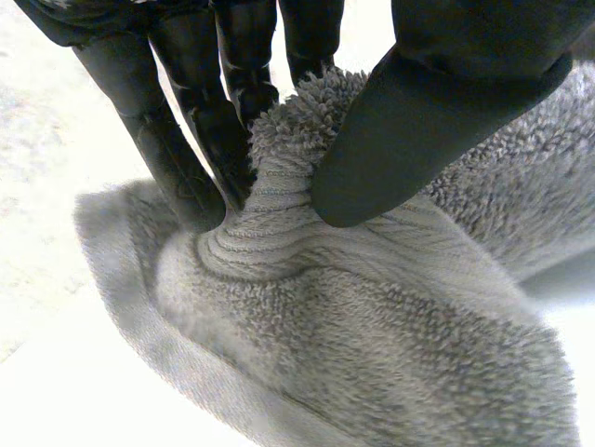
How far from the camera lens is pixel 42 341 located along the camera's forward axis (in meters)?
0.564

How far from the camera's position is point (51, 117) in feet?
1.804

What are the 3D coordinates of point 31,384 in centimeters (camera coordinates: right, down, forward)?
(-36.3, 21.4, 49.2)

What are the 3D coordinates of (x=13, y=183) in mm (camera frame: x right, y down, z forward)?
(-426, -64, 540)

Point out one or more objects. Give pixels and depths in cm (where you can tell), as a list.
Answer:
- towel [372, 364]
- tabletop [46, 396]: 45.3 cm

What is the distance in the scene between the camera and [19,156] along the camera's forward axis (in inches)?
21.17

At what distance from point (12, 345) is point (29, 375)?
114 millimetres

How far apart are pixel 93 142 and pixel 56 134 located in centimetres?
5.1

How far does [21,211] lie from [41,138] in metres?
0.116

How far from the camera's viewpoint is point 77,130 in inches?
22.55

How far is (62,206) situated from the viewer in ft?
1.913

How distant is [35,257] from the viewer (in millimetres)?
577

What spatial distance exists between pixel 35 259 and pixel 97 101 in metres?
0.271

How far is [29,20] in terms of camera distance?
1.684 ft

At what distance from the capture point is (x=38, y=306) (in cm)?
59.4
